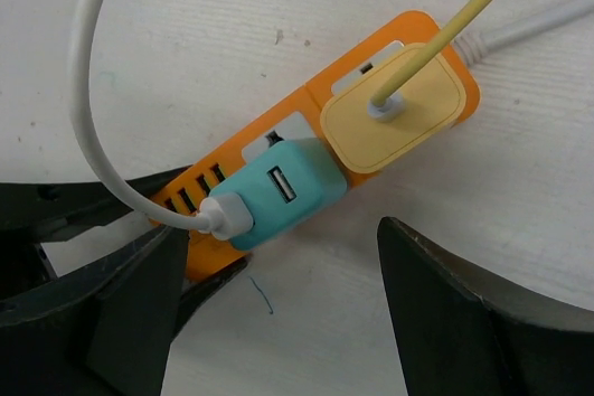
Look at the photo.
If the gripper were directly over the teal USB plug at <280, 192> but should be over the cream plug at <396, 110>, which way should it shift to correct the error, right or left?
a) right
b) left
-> a)
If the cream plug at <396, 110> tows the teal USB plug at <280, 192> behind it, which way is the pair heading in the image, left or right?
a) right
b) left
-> a)
